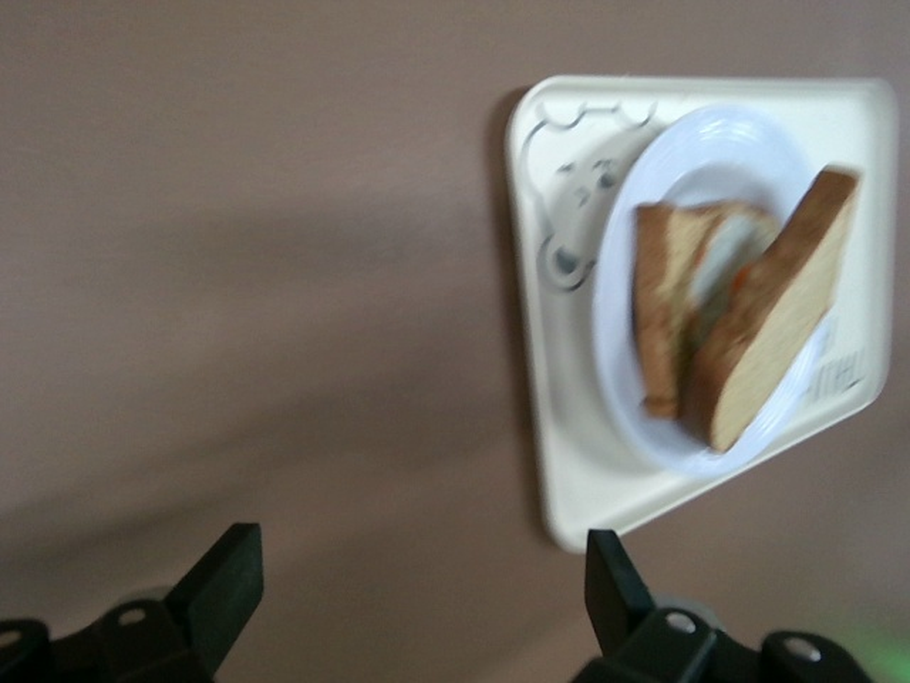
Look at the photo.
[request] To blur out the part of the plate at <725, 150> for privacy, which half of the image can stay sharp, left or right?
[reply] left
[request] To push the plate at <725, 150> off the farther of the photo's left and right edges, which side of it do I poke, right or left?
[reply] right
